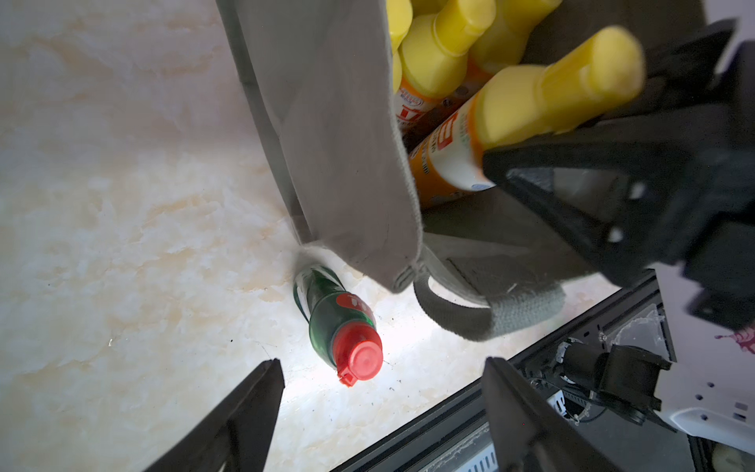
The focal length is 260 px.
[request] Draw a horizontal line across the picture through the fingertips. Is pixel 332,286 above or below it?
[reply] Above
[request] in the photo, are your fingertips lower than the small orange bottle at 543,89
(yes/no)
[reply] Yes
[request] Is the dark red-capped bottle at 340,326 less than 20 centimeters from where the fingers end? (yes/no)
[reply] Yes
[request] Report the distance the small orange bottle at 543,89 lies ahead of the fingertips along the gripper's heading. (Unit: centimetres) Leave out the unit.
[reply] 7.1
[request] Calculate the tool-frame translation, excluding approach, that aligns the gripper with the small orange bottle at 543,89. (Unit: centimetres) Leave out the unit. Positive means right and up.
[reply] [+7.4, +8.6]
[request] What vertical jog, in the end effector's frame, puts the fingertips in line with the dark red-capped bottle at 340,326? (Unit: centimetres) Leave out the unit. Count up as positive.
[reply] -4.3
